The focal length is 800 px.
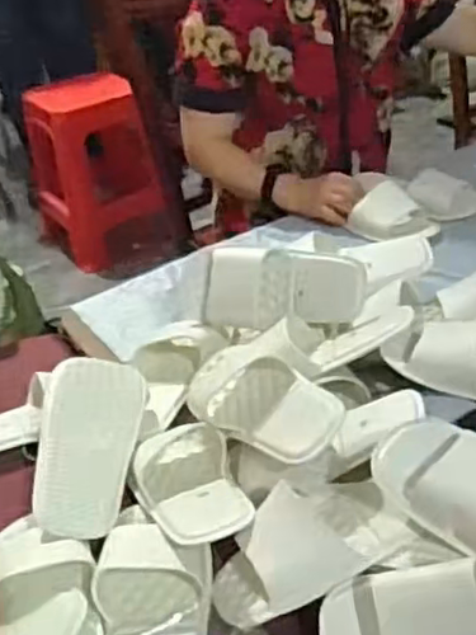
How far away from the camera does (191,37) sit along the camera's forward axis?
4.036 ft

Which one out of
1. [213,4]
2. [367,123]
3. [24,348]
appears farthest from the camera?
[367,123]

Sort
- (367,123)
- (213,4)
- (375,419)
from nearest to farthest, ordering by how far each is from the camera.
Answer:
(375,419) → (213,4) → (367,123)

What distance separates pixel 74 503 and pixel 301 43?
81.6cm

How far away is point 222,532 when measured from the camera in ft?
2.268

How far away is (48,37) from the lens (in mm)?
2364

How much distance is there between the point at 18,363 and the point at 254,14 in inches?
23.86

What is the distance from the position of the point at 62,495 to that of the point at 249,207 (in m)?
0.719

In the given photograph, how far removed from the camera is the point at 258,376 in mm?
818

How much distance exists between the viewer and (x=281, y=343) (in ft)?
2.804

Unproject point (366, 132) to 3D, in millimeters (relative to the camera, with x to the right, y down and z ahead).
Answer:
(220, -312, 1369)

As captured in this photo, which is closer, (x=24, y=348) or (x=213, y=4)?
(x=24, y=348)

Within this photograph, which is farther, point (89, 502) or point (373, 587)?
point (89, 502)

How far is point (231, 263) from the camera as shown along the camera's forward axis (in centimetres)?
91.2

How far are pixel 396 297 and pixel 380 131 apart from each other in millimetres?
584

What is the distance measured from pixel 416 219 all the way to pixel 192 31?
43.8cm

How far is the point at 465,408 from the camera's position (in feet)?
2.499

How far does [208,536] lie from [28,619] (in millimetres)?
167

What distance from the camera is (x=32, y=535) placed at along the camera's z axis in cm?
74.2

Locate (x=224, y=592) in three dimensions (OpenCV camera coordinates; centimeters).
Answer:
(-1.2, 24.3, 69.5)

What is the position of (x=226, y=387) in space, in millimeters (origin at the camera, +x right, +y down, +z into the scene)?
(-11, 74, 828)

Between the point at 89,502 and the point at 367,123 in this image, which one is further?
the point at 367,123

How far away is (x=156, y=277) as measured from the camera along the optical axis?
1141mm
